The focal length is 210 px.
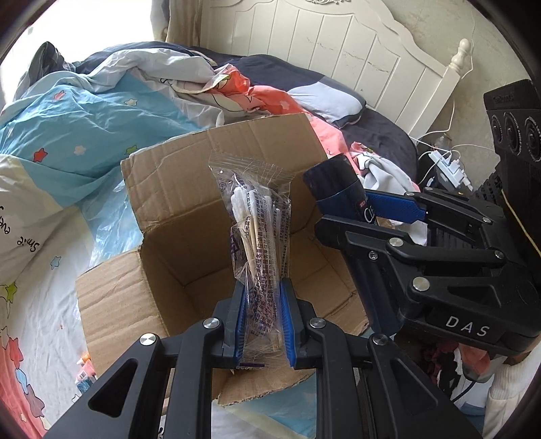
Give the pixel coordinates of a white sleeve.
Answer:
[511, 398]

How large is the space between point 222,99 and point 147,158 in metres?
0.367

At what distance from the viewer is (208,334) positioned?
0.071m

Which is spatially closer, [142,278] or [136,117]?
[142,278]

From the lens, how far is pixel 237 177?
0.114 m

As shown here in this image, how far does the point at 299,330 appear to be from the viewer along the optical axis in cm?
7.4

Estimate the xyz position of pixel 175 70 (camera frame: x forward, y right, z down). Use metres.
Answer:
(0.350, -0.206, -0.382)

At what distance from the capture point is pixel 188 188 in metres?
0.188

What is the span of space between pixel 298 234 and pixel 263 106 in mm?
390

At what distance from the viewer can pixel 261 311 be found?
11.1 centimetres

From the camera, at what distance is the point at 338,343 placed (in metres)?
0.065

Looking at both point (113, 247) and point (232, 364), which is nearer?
point (232, 364)

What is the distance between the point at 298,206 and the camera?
0.944 ft

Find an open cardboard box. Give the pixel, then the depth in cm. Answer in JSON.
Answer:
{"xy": [169, 203], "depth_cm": 18.2}

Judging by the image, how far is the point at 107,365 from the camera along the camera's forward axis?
3.98 inches

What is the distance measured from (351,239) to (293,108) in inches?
22.34

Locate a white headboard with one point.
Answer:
[321,44]

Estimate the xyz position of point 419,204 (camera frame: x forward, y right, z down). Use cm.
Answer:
(11.0, 10.5, -1.8)

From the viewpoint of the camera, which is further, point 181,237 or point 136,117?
point 136,117

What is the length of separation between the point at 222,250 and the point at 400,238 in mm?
224

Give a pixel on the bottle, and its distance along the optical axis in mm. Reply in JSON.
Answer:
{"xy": [335, 184], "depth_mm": 110}
